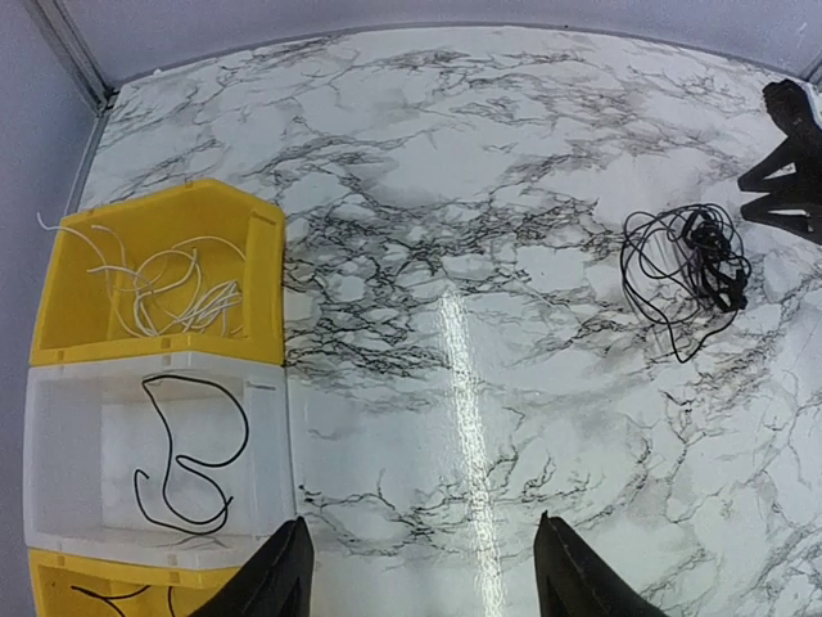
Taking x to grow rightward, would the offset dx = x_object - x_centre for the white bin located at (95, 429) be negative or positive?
negative

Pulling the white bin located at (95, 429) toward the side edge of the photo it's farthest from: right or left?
right

